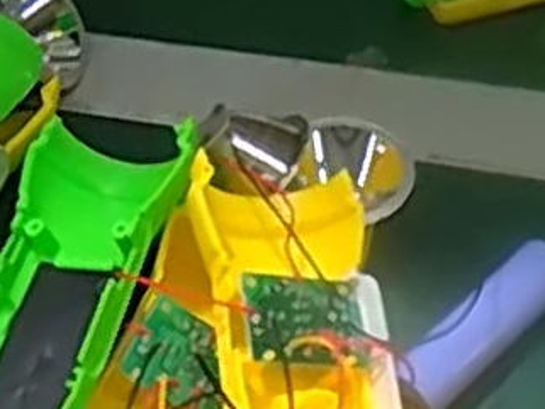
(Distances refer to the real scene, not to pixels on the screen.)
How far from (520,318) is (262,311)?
0.084 m

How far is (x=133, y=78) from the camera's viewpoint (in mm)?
442

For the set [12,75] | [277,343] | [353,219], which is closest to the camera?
[277,343]

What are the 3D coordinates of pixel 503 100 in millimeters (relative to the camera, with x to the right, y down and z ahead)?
(84, -38, 435)

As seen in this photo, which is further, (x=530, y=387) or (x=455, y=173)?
(x=455, y=173)

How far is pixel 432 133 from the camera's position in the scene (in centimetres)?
41.8

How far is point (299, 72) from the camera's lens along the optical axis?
1.453ft

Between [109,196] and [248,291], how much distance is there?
0.212 ft

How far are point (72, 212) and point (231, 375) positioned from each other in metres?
0.075

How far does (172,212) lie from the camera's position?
34.6cm

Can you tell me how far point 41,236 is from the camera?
0.348 metres

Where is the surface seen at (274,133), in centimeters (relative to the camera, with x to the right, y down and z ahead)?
(0.1, -2.2, 37.5)

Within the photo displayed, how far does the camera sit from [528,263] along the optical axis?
36.1cm

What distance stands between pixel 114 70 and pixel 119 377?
15.9cm

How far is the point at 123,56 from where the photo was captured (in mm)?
450

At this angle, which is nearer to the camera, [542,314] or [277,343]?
[277,343]

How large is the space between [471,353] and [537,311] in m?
0.026

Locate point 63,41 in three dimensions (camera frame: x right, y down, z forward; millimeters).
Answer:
(-78, -61, 441)

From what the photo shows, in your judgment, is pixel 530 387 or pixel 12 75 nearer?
pixel 530 387

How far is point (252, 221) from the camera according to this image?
0.361 meters

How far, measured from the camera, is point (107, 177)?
0.363m

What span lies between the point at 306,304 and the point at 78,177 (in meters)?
0.083

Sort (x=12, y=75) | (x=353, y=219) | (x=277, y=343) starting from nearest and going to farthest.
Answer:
(x=277, y=343) → (x=353, y=219) → (x=12, y=75)
